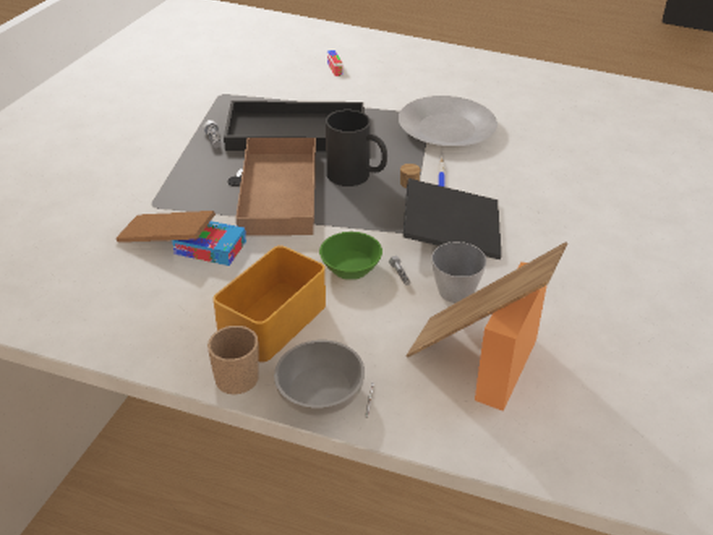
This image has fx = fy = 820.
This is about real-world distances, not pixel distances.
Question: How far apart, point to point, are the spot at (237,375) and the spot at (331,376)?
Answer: 0.117 m

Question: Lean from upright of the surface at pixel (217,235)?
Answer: 90 deg

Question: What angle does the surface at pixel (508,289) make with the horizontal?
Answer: 50 deg

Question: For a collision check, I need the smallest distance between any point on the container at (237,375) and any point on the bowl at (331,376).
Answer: 0.024 m

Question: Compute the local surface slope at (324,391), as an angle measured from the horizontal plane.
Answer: 0 deg

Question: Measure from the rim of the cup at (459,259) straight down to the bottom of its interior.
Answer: 0.058 m

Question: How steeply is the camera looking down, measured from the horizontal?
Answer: 41 deg

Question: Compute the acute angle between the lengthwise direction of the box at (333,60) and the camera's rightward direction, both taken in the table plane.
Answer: 74 deg

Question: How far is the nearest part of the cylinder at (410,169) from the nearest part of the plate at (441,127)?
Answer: 0.085 m

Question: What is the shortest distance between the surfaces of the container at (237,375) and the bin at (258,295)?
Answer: 0.006 m

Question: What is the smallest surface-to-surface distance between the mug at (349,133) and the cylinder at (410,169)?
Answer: 0.028 m

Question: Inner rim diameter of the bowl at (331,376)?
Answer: 0.101 m

